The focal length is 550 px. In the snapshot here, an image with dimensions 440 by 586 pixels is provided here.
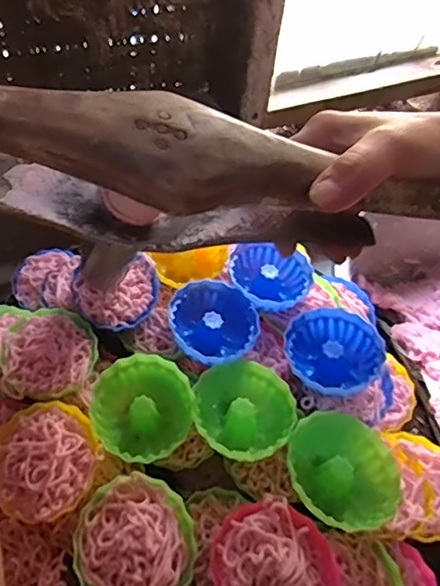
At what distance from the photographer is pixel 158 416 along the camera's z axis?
1.159ft

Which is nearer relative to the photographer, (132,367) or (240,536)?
(240,536)

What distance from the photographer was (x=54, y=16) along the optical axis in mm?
584

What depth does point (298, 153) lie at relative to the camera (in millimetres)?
272

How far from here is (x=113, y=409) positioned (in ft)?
1.183

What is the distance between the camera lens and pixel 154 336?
397 mm

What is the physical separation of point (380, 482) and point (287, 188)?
0.621 feet

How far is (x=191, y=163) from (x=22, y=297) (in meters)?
0.241

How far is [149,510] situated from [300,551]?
0.078 meters

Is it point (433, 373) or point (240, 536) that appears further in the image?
point (433, 373)

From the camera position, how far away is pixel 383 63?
81.9 centimetres

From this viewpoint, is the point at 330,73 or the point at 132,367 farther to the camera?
the point at 330,73

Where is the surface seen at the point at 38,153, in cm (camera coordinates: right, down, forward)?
(-8.2, -6.3, 23.2)

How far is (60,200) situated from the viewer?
27.9cm

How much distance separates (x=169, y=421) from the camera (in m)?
0.364

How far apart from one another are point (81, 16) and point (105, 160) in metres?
0.465

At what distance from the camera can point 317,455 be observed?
0.371 m

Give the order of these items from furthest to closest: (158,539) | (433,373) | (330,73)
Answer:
(330,73), (433,373), (158,539)

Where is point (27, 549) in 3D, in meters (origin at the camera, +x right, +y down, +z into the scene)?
(-0.106, 0.134, 0.321)

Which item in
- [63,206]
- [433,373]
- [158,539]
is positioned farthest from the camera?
[433,373]

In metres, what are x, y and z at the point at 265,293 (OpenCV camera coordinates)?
(0.033, -0.003, 0.435)

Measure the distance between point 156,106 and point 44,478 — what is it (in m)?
0.206

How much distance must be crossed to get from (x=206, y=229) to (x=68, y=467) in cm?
15.1
